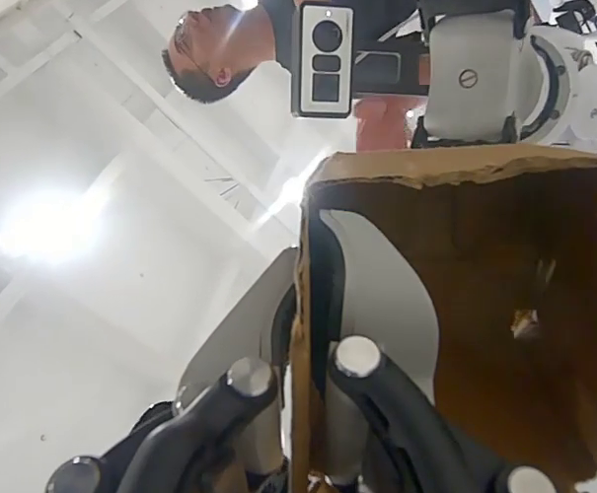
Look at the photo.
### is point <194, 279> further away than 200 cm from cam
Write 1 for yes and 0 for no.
1

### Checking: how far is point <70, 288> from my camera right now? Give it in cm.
The depth is 372.2 cm.

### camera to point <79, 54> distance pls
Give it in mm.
That's 4141 mm.

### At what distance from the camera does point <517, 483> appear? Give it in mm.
It's about 70 mm away.

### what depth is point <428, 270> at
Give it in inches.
7.3 in or so.

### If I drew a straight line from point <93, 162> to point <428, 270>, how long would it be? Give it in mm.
Somewhere around 4257 mm.

